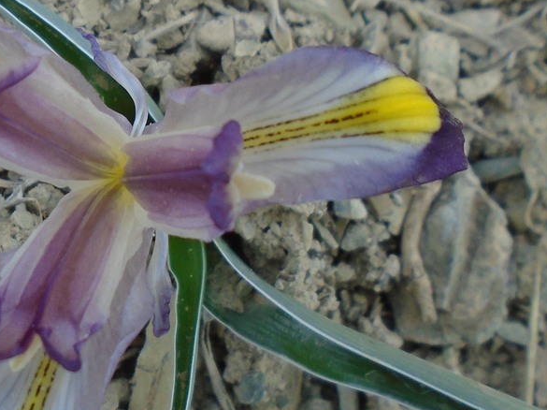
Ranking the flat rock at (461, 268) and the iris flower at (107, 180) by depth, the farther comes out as the flat rock.
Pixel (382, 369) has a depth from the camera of 113mm.
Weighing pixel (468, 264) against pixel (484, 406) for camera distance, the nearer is pixel (484, 406).
